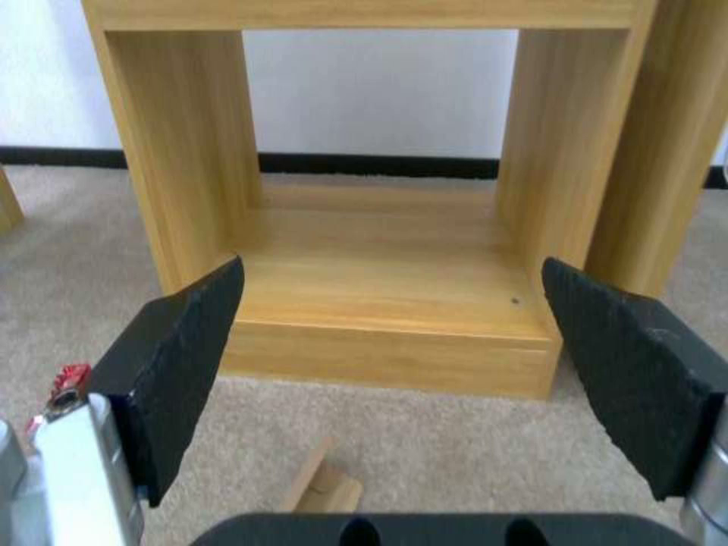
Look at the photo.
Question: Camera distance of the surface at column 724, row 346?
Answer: 63.8 cm

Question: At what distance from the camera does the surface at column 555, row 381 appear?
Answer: 59.4 cm

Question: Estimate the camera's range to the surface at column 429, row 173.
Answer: 113.1 cm

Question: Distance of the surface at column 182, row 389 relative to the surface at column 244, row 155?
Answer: 78.2 cm

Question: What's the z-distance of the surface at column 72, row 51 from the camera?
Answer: 108.2 cm

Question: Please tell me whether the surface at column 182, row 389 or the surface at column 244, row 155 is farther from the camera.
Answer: the surface at column 244, row 155

